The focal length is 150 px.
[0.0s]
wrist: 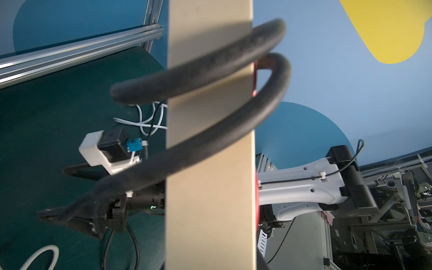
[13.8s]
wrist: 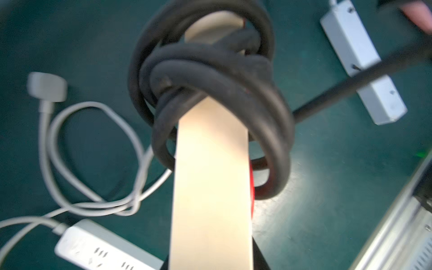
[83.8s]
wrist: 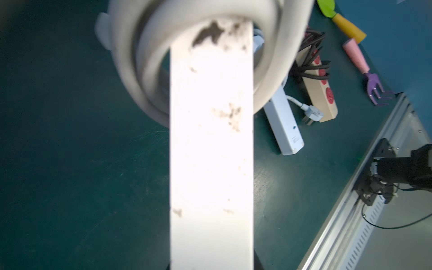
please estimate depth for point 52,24 22.4 cm
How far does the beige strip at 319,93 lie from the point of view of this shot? 33.6 cm
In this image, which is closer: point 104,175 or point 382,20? point 104,175
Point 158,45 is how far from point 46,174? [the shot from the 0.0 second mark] 54.4 cm
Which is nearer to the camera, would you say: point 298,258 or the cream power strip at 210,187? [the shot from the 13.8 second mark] the cream power strip at 210,187
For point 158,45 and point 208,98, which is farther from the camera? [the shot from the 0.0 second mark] point 158,45
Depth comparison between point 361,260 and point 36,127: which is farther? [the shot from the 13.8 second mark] point 361,260
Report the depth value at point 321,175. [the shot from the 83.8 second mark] 36.3 cm
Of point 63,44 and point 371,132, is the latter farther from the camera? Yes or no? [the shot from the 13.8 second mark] yes
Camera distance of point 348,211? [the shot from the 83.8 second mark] 38.1 cm
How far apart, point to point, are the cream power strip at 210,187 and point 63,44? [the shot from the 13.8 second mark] 32.7 cm
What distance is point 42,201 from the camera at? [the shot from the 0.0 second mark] 30.3 cm
